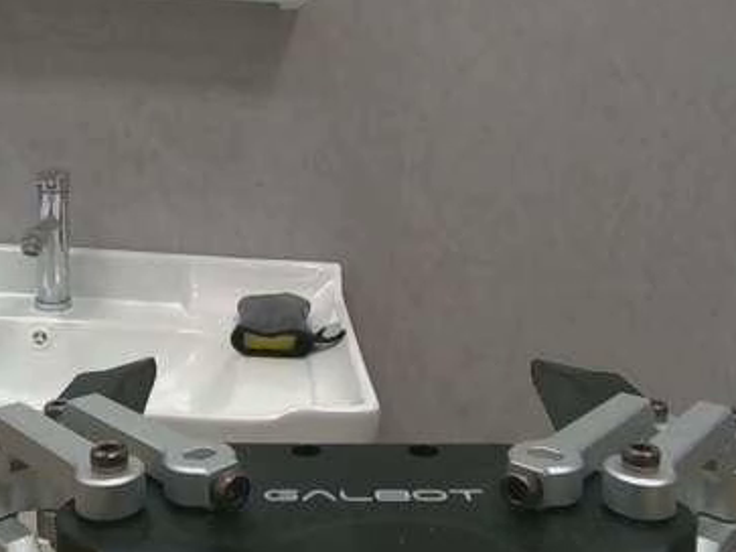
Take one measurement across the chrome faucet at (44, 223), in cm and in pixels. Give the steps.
True size: about 19.5 cm
Edges: (43, 173), (46, 311)
Apparent size = sqrt((46 - 43)^2 + (311 - 173)^2) = 138 px
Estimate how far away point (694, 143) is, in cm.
119.4
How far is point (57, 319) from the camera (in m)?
1.069
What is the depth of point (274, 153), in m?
1.165
